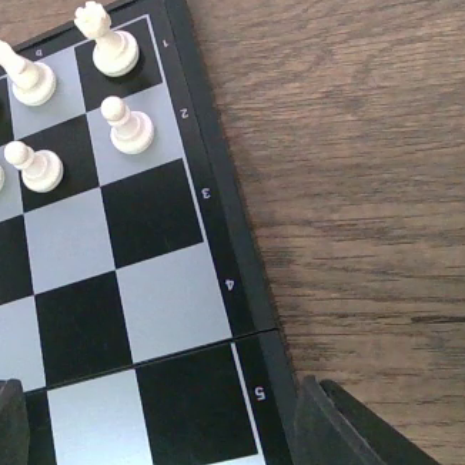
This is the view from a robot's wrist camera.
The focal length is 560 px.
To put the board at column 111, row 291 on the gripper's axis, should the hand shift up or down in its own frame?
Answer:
down
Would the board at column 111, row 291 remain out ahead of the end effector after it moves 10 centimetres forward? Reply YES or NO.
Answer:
NO
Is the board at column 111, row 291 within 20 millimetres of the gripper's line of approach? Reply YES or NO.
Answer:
NO
